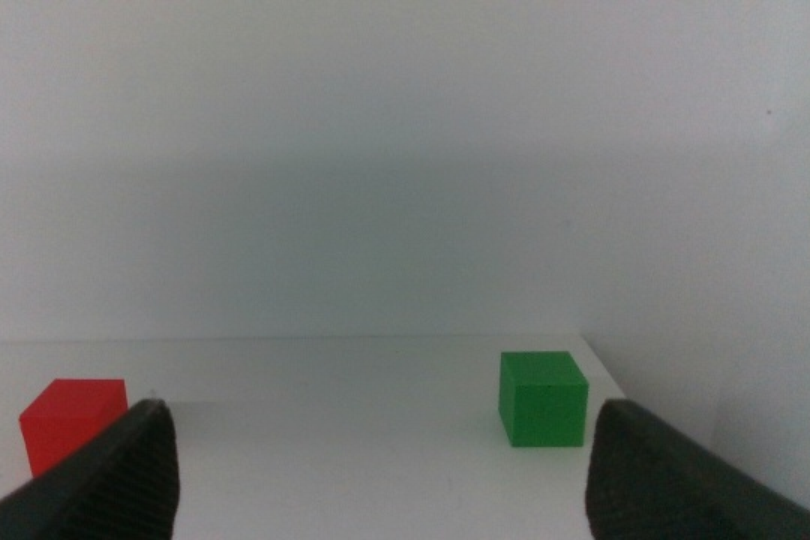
approach-axis distance from the gripper tips to the red cube at pixel [80, 404]: 0.285 meters
the red cube at pixel [80, 404] lateral position vs fingertips: Left 0.183 meters
